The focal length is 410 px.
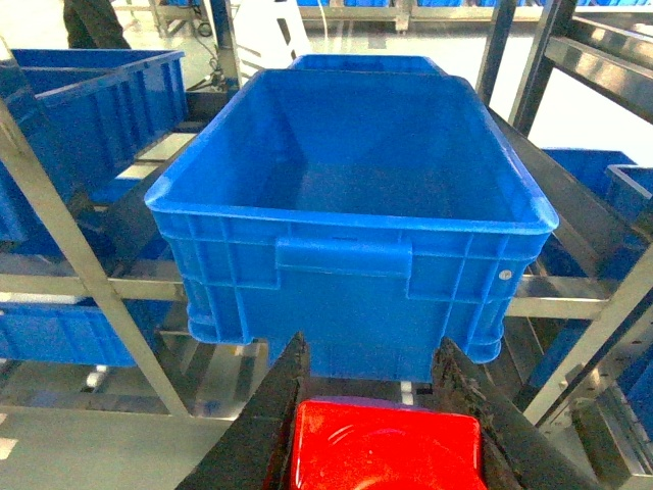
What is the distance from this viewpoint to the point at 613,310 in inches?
19.29

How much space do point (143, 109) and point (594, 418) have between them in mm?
1104

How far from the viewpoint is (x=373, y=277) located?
326mm

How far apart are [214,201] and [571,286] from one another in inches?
17.15

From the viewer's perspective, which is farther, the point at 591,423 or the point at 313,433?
the point at 591,423

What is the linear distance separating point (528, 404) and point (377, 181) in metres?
0.486

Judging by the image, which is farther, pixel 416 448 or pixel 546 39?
pixel 546 39

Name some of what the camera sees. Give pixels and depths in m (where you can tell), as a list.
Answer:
- empty dark blue ribbed crate (348, 153)
- shelf (70, 245): 0.475 m
- red block (383, 447): 0.064 m

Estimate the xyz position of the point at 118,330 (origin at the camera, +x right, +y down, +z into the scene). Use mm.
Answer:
(-318, 112, 605)

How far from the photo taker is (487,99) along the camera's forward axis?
1016mm

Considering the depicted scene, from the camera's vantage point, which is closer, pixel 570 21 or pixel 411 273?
pixel 411 273

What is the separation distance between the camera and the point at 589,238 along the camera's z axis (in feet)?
1.884

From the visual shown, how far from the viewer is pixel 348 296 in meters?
0.342

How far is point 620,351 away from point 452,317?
1.461 feet

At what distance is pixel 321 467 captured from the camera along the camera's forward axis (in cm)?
6.4

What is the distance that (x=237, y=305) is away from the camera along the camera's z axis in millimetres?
358

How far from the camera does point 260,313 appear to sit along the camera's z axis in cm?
36.9

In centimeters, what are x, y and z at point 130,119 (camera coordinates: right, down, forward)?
(-41.7, -27.8, 83.8)
